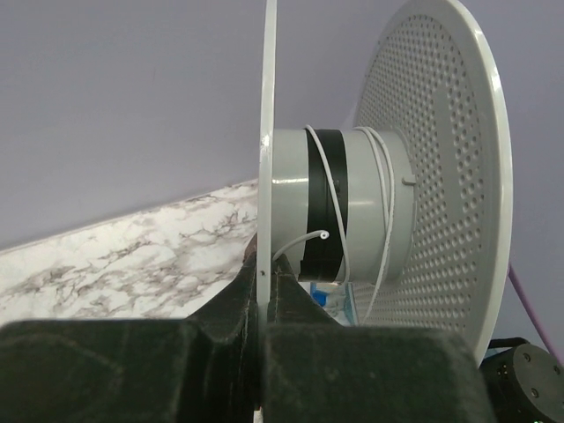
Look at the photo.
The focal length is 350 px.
From where this photo was taken, how far away is pixel (405, 161)? (in centimeters) Answer: 14.8
Is distance camera to pixel (216, 134) smaller than 120 centimeters? Answer: Yes
Which is the more faraway one, pixel (86, 86) or pixel (522, 165)? Answer: pixel (522, 165)
Tell me the distance from the camera to pixel (545, 241). (in centimeters) Answer: 65.7
Can you tell me whether pixel (18, 76) or pixel (369, 223) is closer to the camera? Answer: pixel (369, 223)
